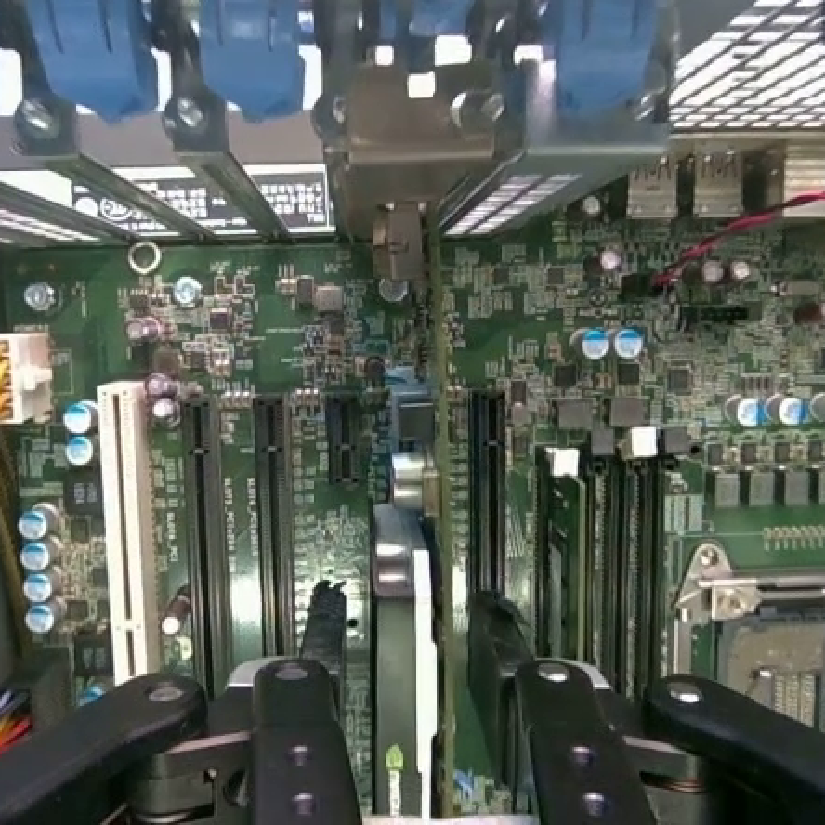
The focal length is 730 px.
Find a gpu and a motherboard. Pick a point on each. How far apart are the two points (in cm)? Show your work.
Gpu: at (409, 660), depth: about 14.1 cm
Motherboard: at (246, 344), depth: about 21.0 cm
Offset across the image: about 7.8 cm
Depth offset = 21.0 - 14.1 = 6.9 cm
Total distance = sqrt(offset across the image^2 + depth offset^2) = sqrt(7.8^2 + 6.9^2) = 10.4 cm
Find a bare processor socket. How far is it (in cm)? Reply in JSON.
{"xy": [801, 647], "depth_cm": 22.1}
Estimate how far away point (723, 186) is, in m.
0.194
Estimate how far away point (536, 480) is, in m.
0.214
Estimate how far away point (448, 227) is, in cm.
18.1
